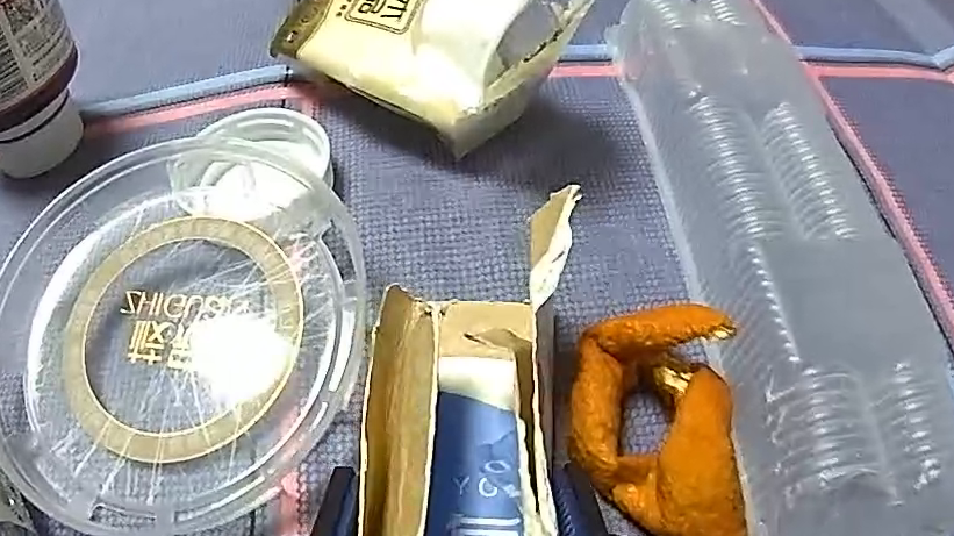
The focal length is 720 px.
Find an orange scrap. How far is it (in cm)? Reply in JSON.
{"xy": [682, 497], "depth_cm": 11.5}
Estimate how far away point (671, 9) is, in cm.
18.8
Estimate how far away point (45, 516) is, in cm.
12.6
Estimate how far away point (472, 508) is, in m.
0.125
